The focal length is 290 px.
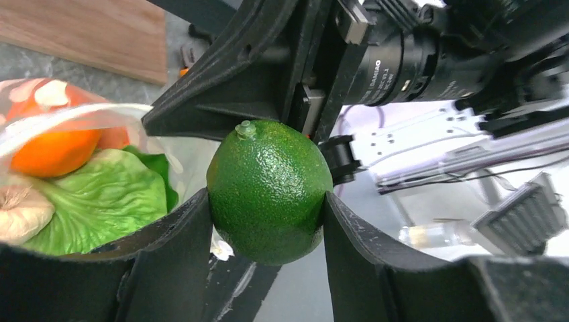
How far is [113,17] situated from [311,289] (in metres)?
0.56

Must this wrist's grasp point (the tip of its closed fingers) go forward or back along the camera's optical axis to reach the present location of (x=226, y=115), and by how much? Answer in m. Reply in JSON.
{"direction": "forward", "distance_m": 0.019}

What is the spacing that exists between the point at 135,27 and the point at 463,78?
44.9 centimetres

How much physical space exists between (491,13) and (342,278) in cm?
13.2

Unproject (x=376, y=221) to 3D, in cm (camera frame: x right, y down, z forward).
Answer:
(25.7, 16.3, 80.3)

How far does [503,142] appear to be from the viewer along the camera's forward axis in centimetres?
69.7

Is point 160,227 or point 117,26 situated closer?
point 160,227

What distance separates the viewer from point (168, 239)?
0.08 metres

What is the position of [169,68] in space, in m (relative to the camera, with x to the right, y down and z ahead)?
(-0.185, -0.154, 0.468)

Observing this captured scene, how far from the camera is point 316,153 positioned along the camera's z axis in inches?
5.46

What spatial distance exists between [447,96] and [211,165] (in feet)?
0.49

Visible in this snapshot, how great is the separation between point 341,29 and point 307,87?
34 mm

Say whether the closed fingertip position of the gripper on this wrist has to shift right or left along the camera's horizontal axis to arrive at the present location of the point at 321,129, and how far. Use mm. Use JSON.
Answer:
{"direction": "right", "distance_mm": 27}

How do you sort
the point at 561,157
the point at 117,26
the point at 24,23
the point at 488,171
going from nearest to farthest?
the point at 24,23
the point at 117,26
the point at 561,157
the point at 488,171

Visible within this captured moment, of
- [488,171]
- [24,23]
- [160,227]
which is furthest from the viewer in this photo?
[488,171]

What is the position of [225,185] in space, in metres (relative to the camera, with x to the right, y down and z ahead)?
(-0.025, 0.010, 0.126)

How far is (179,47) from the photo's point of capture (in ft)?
1.62

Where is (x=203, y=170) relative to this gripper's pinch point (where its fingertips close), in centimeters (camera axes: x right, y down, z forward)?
(-12.0, -0.6, 30.6)

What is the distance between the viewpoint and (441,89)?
0.17 metres

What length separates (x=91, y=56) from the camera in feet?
1.23

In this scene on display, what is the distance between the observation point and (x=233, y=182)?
0.12 meters

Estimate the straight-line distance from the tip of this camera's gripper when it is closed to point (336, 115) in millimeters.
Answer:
55

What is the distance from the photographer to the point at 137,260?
64 mm

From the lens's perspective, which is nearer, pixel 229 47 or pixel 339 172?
pixel 229 47

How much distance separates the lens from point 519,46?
13.4 centimetres

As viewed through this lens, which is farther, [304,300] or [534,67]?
[304,300]

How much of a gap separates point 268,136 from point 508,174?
2.700ft
